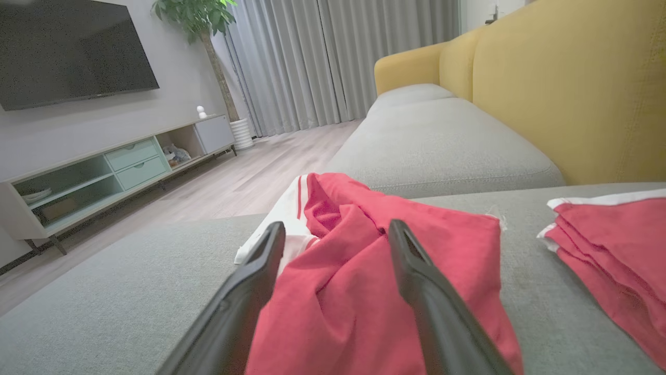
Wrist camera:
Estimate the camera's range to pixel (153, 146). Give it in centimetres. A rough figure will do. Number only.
205
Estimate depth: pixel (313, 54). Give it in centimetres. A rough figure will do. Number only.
326
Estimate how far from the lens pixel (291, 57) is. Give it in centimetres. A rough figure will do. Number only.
333
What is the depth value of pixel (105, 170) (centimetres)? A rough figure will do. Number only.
176
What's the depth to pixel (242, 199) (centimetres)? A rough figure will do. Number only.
166
